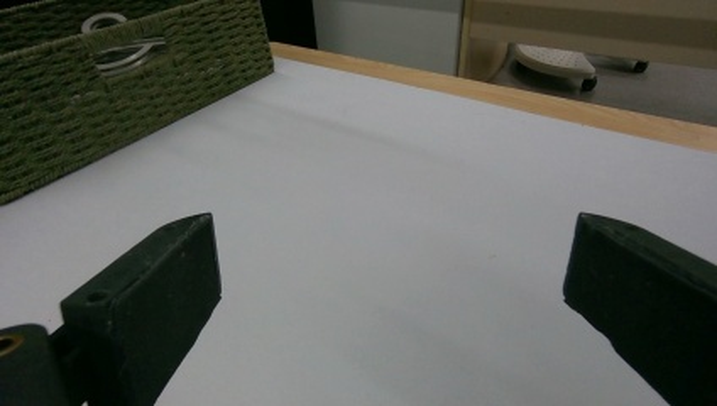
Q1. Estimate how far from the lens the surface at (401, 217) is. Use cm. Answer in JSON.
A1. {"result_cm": 30.6}

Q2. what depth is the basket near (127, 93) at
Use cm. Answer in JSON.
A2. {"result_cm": 41.2}

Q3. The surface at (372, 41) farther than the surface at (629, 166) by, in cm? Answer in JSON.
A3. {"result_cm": 128.5}

